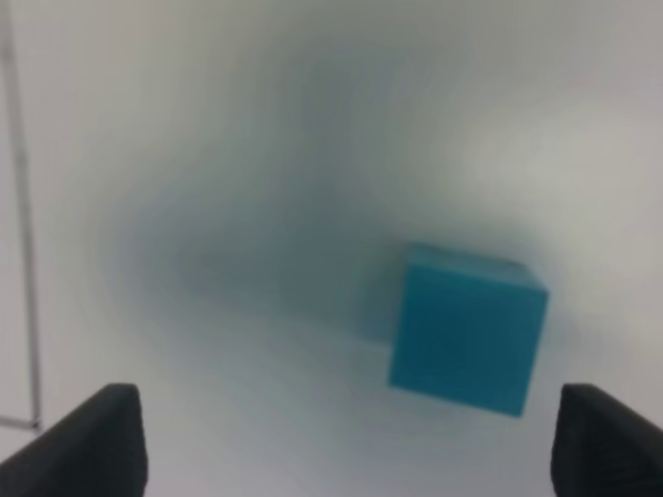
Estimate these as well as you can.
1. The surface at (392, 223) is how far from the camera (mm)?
201 millimetres.
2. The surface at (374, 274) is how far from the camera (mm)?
206 millimetres.
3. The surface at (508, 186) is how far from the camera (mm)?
192 millimetres.
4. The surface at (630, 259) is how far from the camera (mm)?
189 millimetres.
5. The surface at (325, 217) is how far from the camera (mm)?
206 millimetres.
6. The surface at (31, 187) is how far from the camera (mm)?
226 millimetres.
